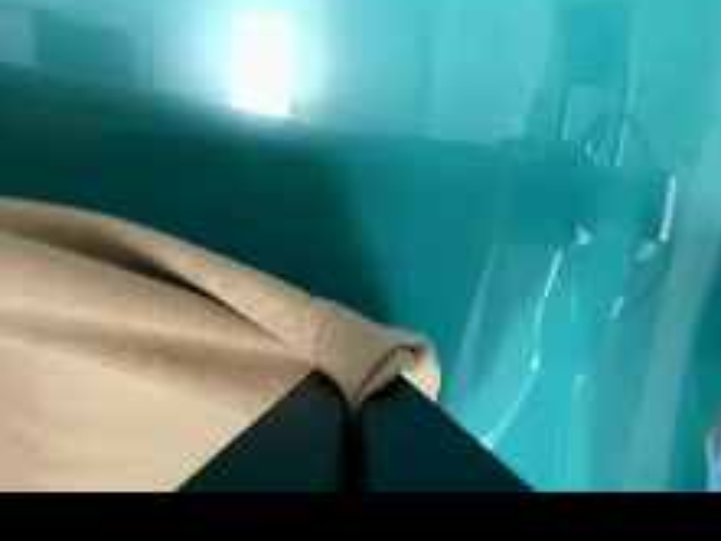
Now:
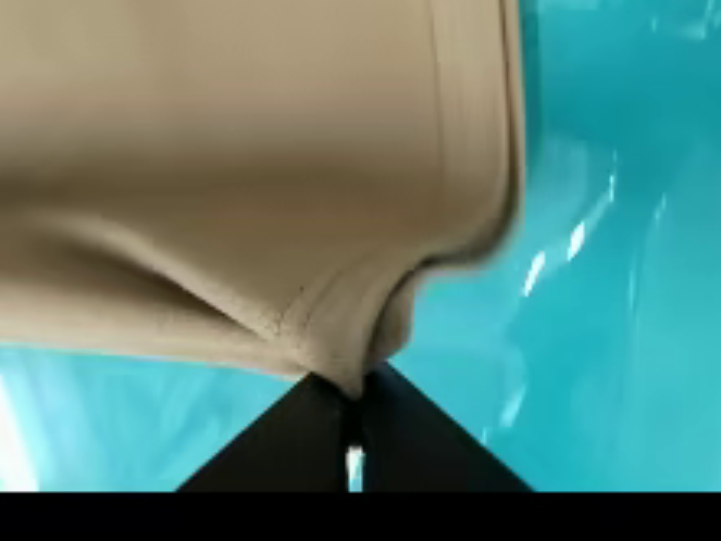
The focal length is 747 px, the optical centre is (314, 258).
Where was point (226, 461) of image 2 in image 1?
on the gripper
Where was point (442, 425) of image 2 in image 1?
on the gripper
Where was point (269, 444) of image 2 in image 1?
on the gripper
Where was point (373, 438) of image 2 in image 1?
on the gripper
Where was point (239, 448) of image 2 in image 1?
on the gripper
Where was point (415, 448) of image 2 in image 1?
on the gripper
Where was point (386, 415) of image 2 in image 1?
on the gripper
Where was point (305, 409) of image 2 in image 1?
on the gripper
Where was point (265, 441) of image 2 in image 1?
on the gripper
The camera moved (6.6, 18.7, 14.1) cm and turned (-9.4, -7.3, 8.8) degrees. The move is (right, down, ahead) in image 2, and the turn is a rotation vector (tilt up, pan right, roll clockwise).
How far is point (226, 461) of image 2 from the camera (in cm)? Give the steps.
In image 1: it moves with the camera, so can't triangulate
Depth: about 11.1 cm
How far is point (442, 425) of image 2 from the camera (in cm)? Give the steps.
In image 1: it moves with the camera, so can't triangulate
Depth: about 12.8 cm
